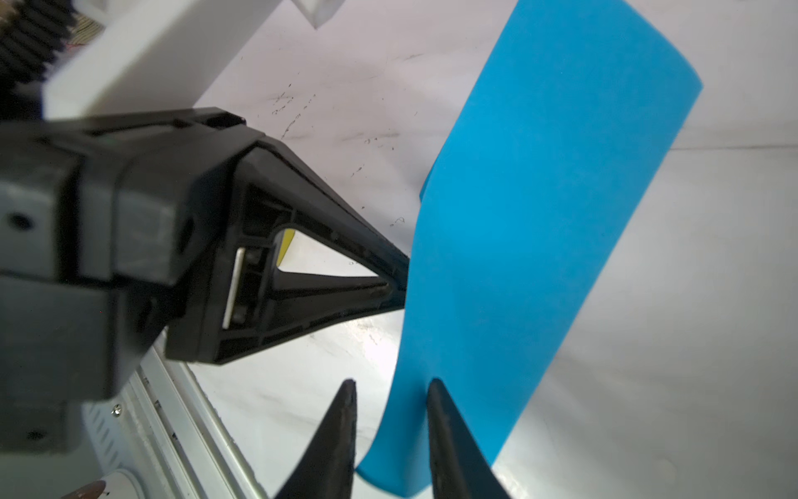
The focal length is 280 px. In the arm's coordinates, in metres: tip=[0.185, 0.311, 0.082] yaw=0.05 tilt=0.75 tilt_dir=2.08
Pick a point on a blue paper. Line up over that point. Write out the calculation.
Blue paper: at (586, 92)
Spot straight below the gripper: (389, 392)
Error right in the picture ≈ 0.082 m
Error up in the picture ≈ 0.118 m
Picture right, in the arm's axes = (cos(yaw), sin(yaw)) = (cos(0.05), sin(0.05)) = (0.999, 0.050)
Picture up, in the arm's axes = (-sin(yaw), cos(yaw)) = (-0.050, 0.999)
Move = error right × picture right + error up × picture up = 0.082 × (0.999, 0.050) + 0.118 × (-0.050, 0.999) = (0.076, 0.122) m
Goal = tip + move = (0.185, 0.311) + (0.076, 0.122) = (0.261, 0.433) m
Distance to move = √(0.076² + 0.122²) = 0.144 m
Lined up already (within 0.02 m)? 0.144 ≥ 0.02, so no
